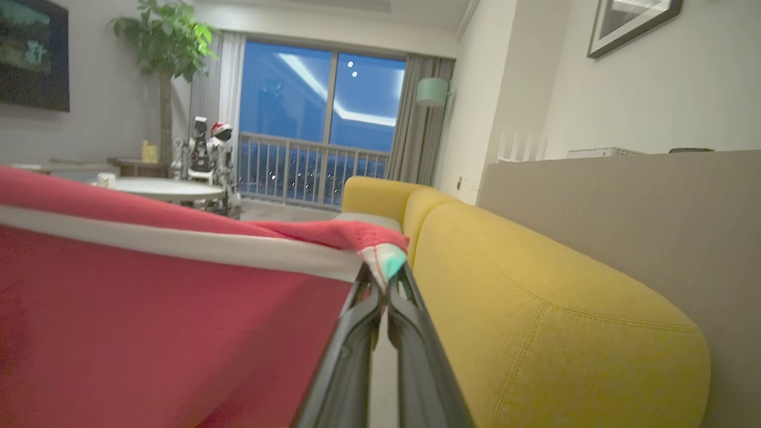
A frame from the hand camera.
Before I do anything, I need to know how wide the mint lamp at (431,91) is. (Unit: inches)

I'd say 12.2in.

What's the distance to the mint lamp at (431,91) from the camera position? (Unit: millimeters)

Depth: 2802mm.

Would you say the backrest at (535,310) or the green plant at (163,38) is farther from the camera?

The green plant is further away.

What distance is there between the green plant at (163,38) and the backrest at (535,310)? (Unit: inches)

About 138.6in.

